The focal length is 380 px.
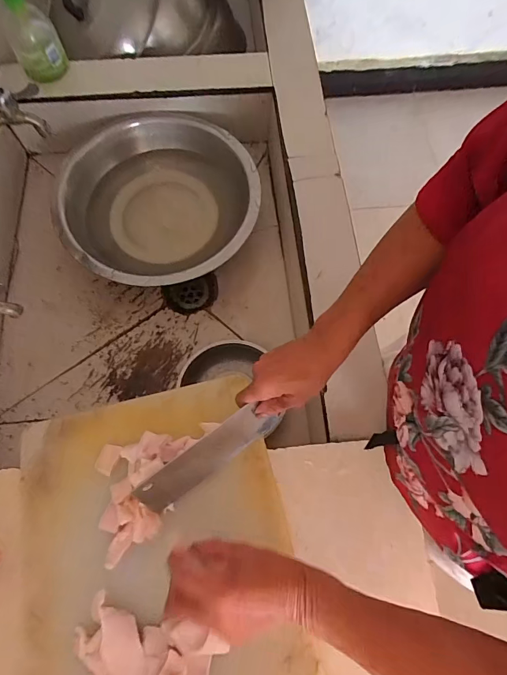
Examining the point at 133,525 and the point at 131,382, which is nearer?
the point at 133,525

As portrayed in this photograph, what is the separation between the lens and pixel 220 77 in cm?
76.2

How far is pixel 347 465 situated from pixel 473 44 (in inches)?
76.37

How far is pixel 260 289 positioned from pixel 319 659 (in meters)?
0.565

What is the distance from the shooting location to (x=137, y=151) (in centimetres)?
81.2

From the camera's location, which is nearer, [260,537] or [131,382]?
[260,537]

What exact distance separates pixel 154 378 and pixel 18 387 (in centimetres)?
23.9

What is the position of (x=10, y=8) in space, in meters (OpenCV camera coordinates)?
(-0.428, -0.579, 0.676)

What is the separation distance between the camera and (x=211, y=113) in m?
0.815

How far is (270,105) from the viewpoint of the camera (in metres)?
0.785

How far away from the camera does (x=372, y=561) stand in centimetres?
46.9

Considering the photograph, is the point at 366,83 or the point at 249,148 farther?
the point at 366,83

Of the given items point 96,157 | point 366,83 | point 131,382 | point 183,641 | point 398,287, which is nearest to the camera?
point 398,287

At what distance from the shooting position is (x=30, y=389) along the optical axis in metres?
0.682

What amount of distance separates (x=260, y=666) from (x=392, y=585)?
174 mm

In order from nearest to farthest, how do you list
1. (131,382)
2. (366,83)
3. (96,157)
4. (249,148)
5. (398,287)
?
(398,287) < (131,382) < (96,157) < (249,148) < (366,83)

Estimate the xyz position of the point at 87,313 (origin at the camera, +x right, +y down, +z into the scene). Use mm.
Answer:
(-321, -46, 744)

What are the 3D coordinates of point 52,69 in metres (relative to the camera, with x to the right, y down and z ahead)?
(-0.395, -0.527, 0.756)

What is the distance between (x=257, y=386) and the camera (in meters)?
0.414

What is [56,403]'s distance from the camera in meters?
0.674

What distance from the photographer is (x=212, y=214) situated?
81.2 cm

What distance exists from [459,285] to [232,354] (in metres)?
0.461

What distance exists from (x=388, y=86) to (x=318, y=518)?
190.6cm
